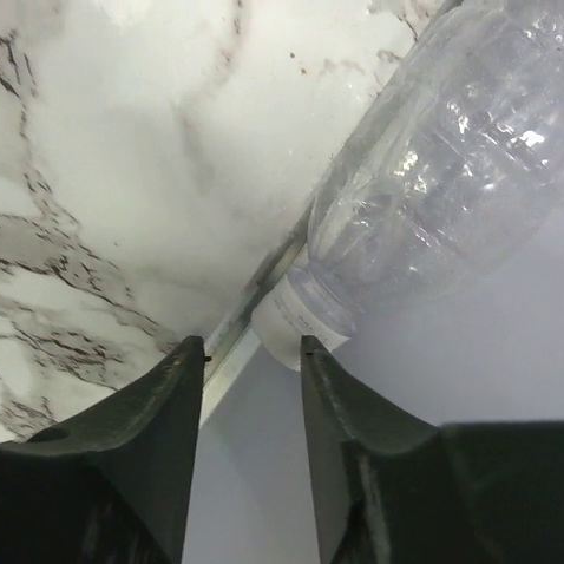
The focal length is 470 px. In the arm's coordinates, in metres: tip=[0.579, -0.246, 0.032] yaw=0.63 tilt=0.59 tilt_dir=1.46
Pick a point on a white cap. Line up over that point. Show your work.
White cap: at (281, 319)
Where the gripper would land: (235, 327)
Gap right in the image ~ 0.010 m
Gap up in the image ~ 0.009 m
Image right, in the arm's axes = (cos(yaw), sin(yaw)) = (cos(0.63), sin(0.63)) = (0.808, 0.589)
Image up, in the arm's axes = (-sin(yaw), cos(yaw)) = (-0.589, 0.808)
Move = gap right * image right + gap up * image up = 0.010 * (0.808, 0.589) + 0.009 * (-0.589, 0.808) = (0.003, 0.013) m
New position = tip + move = (0.579, -0.246) + (0.003, 0.013) = (0.582, -0.233) m
Distance to move = sqrt(0.003**2 + 0.013**2) = 0.013 m
Already lined up (within 0.02 m)? 0.013 < 0.02, so yes
